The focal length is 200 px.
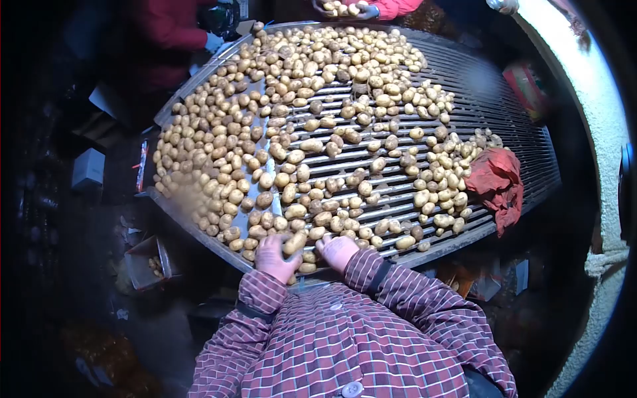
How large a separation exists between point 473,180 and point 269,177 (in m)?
0.671

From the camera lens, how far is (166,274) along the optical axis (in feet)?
1.936

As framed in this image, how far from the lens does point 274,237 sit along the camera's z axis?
1.396ft

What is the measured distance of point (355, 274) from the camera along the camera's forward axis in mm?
400

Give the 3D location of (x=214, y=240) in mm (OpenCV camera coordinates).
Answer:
(-299, 125, 486)

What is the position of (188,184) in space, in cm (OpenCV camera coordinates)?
(-42.0, -3.3, 52.4)

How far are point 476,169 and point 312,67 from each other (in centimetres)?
68.5

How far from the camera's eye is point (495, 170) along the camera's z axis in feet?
1.927

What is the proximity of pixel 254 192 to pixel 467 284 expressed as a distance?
110.4cm

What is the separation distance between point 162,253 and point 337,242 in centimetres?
74.6

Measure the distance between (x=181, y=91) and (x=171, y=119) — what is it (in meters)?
0.111

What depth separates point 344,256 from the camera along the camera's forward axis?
44.9 centimetres

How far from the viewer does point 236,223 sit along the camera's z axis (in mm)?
537

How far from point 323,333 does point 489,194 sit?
76.1 cm

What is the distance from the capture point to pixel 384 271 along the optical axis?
1.304 ft

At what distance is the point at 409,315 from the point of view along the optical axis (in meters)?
0.317

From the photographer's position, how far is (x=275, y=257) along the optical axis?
0.387 m

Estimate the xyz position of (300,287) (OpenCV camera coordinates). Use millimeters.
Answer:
(-63, 239, 485)
